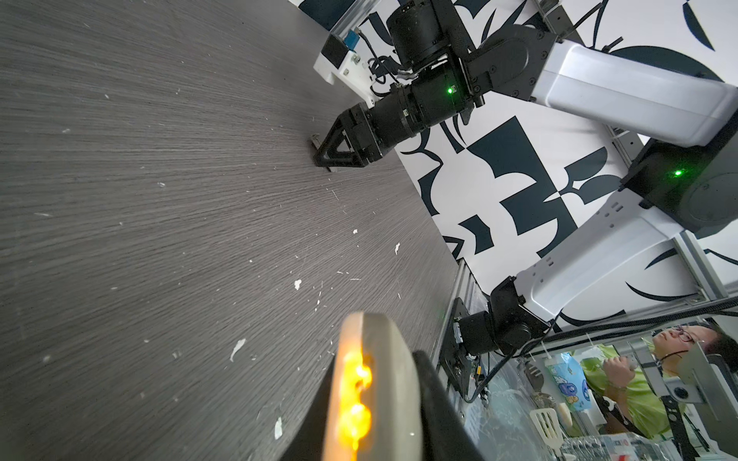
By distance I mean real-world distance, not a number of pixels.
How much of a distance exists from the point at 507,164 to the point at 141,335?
73.2 centimetres

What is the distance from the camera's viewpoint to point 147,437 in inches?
5.27

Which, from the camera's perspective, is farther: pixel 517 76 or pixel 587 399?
pixel 587 399

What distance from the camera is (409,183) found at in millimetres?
692

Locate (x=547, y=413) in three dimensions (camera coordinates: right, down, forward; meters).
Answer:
(0.405, 0.435, 0.620)

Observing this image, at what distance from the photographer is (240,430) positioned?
16.6 centimetres

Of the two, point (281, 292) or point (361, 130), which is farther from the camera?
point (361, 130)

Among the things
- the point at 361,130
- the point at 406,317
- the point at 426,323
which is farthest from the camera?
the point at 426,323

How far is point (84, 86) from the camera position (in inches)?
7.12

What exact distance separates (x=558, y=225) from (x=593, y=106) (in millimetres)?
467

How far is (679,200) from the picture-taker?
0.280 m

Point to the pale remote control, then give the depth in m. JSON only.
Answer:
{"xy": [383, 379], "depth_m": 0.059}

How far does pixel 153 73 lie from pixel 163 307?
19.5cm

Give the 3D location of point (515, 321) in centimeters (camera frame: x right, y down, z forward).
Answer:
(21.6, 15.0, 40.8)

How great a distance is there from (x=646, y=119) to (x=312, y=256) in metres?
0.372

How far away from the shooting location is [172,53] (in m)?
0.253

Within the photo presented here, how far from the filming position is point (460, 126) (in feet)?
2.295

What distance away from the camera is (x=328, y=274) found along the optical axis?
0.958ft
